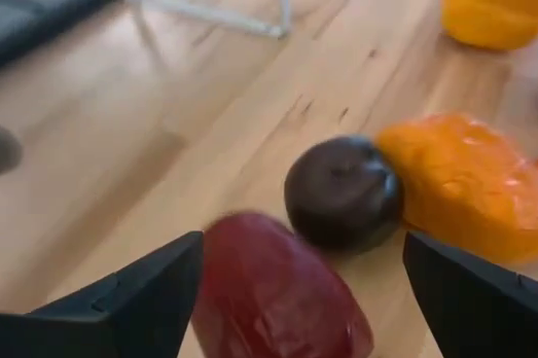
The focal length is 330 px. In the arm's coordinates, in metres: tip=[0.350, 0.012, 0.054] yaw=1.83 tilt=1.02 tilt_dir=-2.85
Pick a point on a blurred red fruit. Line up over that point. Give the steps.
Blurred red fruit: at (277, 298)
Where the gripper would land: (310, 267)
Error right in the picture ≈ -0.011 m
Error up in the picture ≈ -0.011 m
Picture right, in the arm's axes = (cos(yaw), sin(yaw)) = (cos(1.83), sin(1.83)) = (-0.256, 0.967)
Picture up, in the arm's axes = (-sin(yaw), cos(yaw)) = (-0.967, -0.256)
Move = error right × picture right + error up × picture up = -0.011 × (-0.256, 0.967) + (-0.011) × (-0.967, -0.256) = (0.013, -0.008) m
Goal = tip + move = (0.350, 0.012) + (0.013, -0.008) = (0.363, 0.004) m
Length of the move = √(0.013² + (-0.008)²) = 0.015 m
Lined up before the move (within 0.02 m)? 0.015 < 0.02, so yes
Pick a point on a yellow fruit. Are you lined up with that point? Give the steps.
Yellow fruit: at (492, 21)
Where the gripper would land: (310, 267)
Error right in the picture ≈ 0.149 m
Error up in the picture ≈ 0.199 m
Picture right, in the arm's axes = (cos(yaw), sin(yaw)) = (cos(1.83), sin(1.83)) = (-0.256, 0.967)
Picture up, in the arm's axes = (-sin(yaw), cos(yaw)) = (-0.967, -0.256)
Move = error right × picture right + error up × picture up = 0.149 × (-0.256, 0.967) + 0.199 × (-0.967, -0.256) = (-0.231, 0.093) m
Goal = tip + move = (0.350, 0.012) + (-0.231, 0.093) = (0.119, 0.105) m
Length of the move = √((-0.231)² + 0.093²) = 0.249 m
Lined up (within 0.02 m)? 0.249 ≥ 0.02, so no
